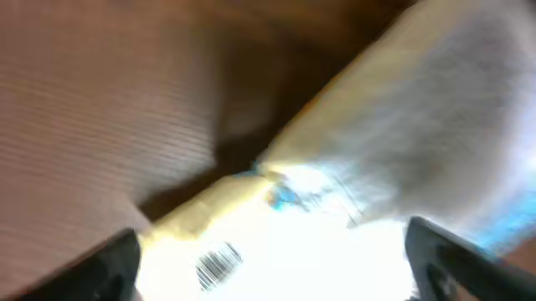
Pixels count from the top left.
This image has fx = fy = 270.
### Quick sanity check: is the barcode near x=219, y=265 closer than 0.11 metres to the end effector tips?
Yep

